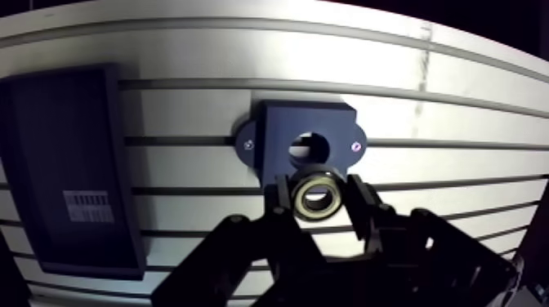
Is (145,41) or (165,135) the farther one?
(165,135)

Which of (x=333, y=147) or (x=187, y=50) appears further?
(x=333, y=147)

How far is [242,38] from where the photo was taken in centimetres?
23.5

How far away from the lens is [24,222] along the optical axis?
243 millimetres

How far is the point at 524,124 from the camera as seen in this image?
0.306 m

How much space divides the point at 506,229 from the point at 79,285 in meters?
0.627

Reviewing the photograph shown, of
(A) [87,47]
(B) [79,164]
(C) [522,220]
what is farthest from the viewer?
(C) [522,220]

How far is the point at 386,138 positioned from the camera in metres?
0.289

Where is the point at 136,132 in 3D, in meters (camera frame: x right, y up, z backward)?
(-0.109, 0.021, -0.256)

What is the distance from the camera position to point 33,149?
240 millimetres

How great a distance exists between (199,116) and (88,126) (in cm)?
10.0

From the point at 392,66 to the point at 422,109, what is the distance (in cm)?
5.8

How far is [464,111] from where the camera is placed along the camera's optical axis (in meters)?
0.286

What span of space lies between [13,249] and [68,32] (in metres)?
0.275

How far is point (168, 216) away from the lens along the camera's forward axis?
0.959ft

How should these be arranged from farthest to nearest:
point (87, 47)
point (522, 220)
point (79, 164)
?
point (522, 220) → point (79, 164) → point (87, 47)

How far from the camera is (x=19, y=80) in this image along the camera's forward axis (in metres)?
0.213

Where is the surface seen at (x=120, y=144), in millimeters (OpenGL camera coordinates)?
(-118, 10, -242)

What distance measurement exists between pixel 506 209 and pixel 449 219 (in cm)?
12.8

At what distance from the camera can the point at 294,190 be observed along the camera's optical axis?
17.2 cm

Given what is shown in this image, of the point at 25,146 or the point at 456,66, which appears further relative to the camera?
the point at 456,66

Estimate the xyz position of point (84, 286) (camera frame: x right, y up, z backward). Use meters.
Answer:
(-0.222, -0.161, -0.320)

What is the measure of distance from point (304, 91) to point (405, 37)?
0.368 feet
